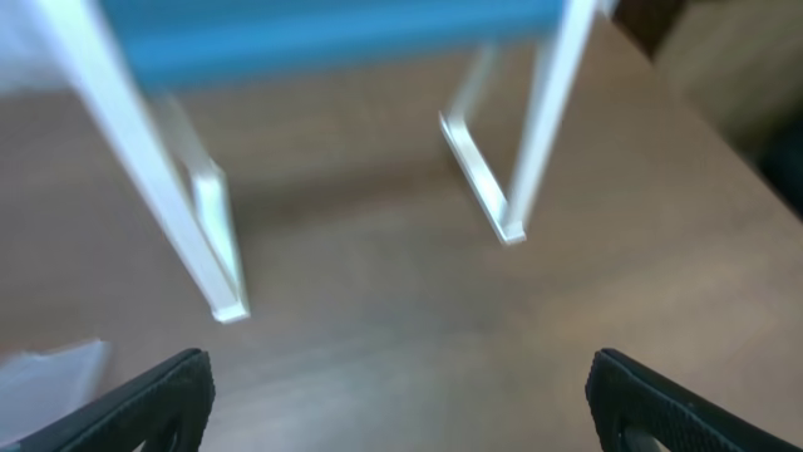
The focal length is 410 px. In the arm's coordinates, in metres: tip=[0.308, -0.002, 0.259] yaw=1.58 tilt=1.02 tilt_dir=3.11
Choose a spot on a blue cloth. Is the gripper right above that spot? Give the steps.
Blue cloth: at (193, 42)
Going straight down, the gripper lands at: (377, 432)
Error right in the picture ≈ -0.108 m
Error up in the picture ≈ 0.161 m
Picture right, in the arm's axes = (cos(yaw), sin(yaw)) = (cos(1.58), sin(1.58)) = (-0.009, 1.000)
Picture up, in the arm's axes = (-sin(yaw), cos(yaw)) = (-1.000, -0.009)
Move = error right * picture right + error up * picture up = -0.108 * (-0.009, 1.000) + 0.161 * (-1.000, -0.009) = (-0.160, -0.109) m
New position = tip + move = (0.308, -0.002) + (-0.160, -0.109) = (0.148, -0.111) m
Distance to move = sqrt((-0.160)^2 + (-0.109)^2) = 0.194 m
Lined up (within 0.02 m)? 0.194 >= 0.02, so no
